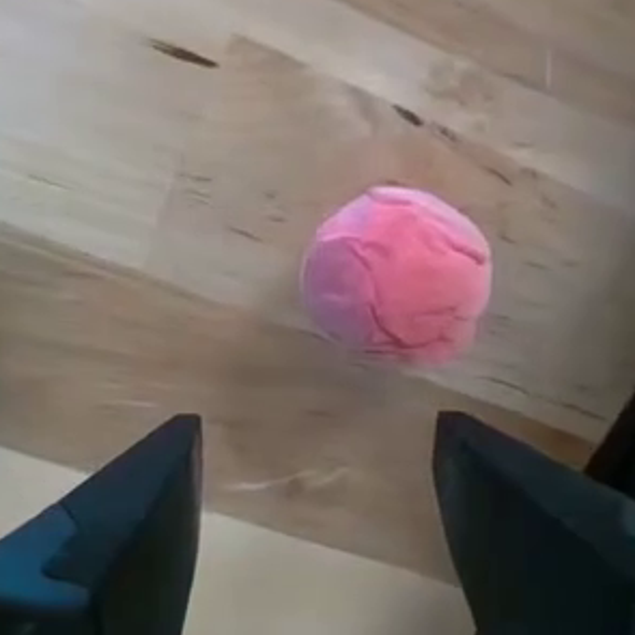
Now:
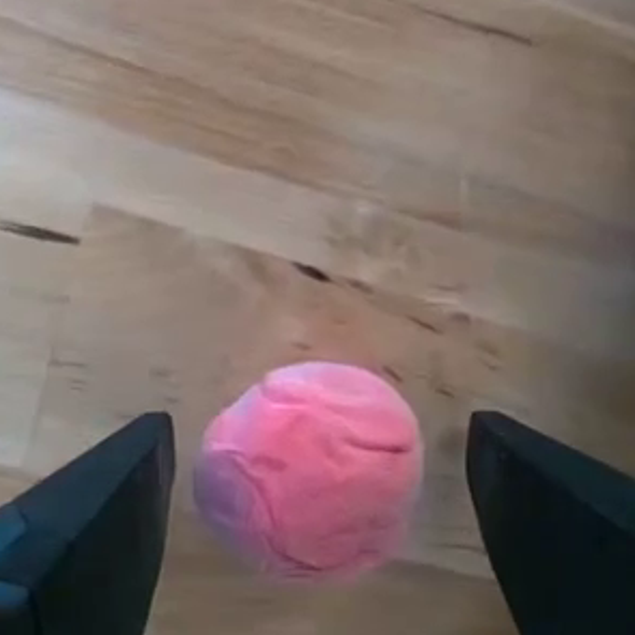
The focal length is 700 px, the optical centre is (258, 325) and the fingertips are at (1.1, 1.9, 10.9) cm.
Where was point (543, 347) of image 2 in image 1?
[596, 208]
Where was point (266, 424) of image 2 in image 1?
[377, 218]
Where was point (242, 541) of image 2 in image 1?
[346, 315]
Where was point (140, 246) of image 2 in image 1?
[269, 76]
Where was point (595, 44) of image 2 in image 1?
out of view
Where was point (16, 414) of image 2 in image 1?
[141, 219]
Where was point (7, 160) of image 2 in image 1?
out of view
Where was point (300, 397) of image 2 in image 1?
[405, 200]
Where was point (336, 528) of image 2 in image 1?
[427, 309]
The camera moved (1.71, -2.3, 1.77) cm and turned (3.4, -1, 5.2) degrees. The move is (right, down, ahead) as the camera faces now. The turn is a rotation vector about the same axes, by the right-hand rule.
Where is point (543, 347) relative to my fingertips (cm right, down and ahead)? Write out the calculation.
Match in image 1: (596, 208)
Lens distortion: small
With the camera's turn undone = (596, 208) rotated by (-3.4, 1, -5.2) degrees = (598, 219)
Parallax in y = 219 - 347 = -128 px
Pixels from centre = 219 - 325 = -106 px
Depth = (focal length * move down - pixels from centre * move ahead) / parallax = (700 * (-2.3) - (-106) * 1.77) / (-128) = (-1610 - (-187.62)) / (-128) = -1422.38 / (-128) = 11.1 cm
Right of the camera = (x - centre x) * depth / focal length = (543 - 258) * 11.1 / 700 = 4.5 cm
Down from the camera = (y - centre y) * depth / focal length = (347 - 325) * 11.1 / 700 = 0.3 cm
Offset = (right, down, depth) - fingertips = (4.5, 0.3, 11.1) - (1.1, 1.9, 10.9) = (3.4, -1.6, 0.2) cm
Between the fingers? maybe
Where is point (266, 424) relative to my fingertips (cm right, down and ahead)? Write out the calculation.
Match in image 1: (377, 218)
Lens distortion: small
With the camera's turn undone = (377, 218) rotated by (-3.4, 1, -5.2) degrees = (380, 249)
Parallax in y = 249 - 424 = -175 px
Pixels from centre = 249 - 325 = -76 px
Depth = (focal length * move down - pixels from centre * move ahead) / parallax = (700 * (-2.3) - (-76) * 1.77) / (-175) = (-1610 - (-134.52)) / (-175) = -1475.48 / (-175) = 8.4 cm
Right of the camera = (x - centre x) * depth / focal length = (266 - 258) * 8.4 / 700 = 0.1 cm
Down from the camera = (y - centre y) * depth / focal length = (424 - 325) * 8.4 / 700 = 1.2 cm
Offset = (right, down, depth) - fingertips = (0.1, 1.2, 8.4) - (1.1, 1.9, 10.9) = (-1.0, -0.7, -2.5) cm
Between the fingers? maybe
